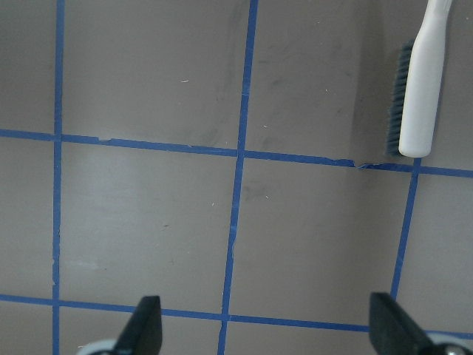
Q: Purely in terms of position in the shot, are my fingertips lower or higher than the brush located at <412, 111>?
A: Lower
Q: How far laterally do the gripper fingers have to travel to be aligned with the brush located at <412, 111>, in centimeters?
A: right: 18.7
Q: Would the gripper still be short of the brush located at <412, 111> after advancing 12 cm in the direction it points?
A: Yes
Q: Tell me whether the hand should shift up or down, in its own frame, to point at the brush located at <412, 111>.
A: up
